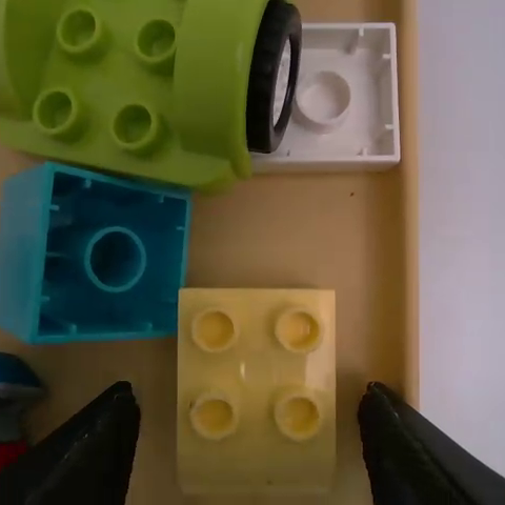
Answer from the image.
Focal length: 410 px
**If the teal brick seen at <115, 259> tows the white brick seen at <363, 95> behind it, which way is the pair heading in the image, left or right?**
left

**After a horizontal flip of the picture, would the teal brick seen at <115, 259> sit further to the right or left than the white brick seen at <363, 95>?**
right

